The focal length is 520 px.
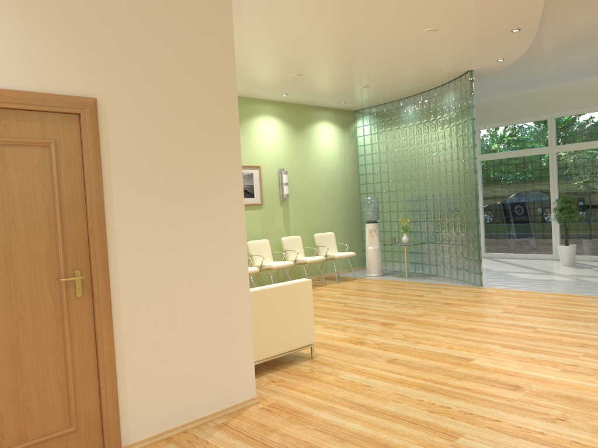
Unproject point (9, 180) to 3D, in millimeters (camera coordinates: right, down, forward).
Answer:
(-1519, -228, 2712)

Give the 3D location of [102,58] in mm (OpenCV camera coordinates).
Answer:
(-1159, -980, 3054)

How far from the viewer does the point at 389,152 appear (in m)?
10.2

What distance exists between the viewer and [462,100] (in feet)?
27.2

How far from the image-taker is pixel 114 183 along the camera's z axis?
3091 millimetres

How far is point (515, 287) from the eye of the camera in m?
7.85

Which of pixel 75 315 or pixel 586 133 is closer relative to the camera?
pixel 75 315

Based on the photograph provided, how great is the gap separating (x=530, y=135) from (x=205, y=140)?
929 centimetres

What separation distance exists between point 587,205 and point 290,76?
6.57m

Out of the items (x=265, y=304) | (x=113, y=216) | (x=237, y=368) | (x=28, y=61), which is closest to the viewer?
(x=28, y=61)

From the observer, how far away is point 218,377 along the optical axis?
358 cm

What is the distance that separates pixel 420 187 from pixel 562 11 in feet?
13.5

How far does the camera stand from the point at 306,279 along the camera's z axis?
477 cm

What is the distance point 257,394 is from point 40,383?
1.66 m

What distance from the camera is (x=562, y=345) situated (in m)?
4.78

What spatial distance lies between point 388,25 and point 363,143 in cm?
511

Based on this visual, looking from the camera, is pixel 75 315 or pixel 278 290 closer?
pixel 75 315

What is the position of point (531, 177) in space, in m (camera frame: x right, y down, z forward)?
(4.91, -0.99, 10.95)

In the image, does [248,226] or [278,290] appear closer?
[278,290]

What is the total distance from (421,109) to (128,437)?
25.9ft

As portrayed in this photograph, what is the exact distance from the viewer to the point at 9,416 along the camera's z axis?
2.70m

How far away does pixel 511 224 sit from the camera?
11.3m

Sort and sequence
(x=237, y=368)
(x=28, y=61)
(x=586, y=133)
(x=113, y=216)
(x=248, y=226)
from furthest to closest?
(x=586, y=133)
(x=248, y=226)
(x=237, y=368)
(x=113, y=216)
(x=28, y=61)
